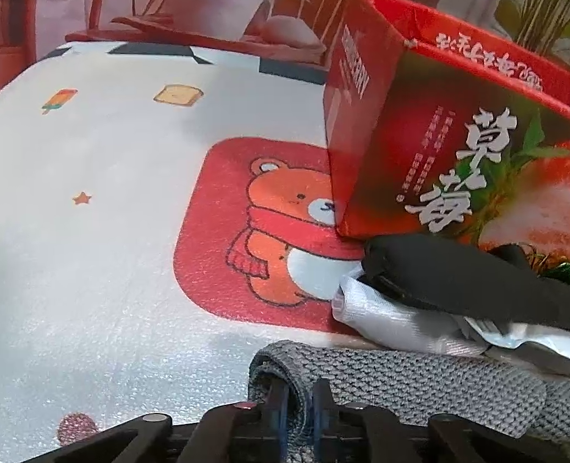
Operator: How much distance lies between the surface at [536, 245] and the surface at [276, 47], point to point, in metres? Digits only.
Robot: 0.497
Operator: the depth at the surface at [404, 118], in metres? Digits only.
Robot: 0.184
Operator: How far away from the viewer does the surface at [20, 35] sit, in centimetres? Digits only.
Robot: 54.3
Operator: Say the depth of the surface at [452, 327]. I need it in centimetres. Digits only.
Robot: 16.4
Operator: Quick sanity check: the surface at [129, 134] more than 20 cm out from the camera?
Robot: yes
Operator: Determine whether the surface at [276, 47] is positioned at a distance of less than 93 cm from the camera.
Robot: yes
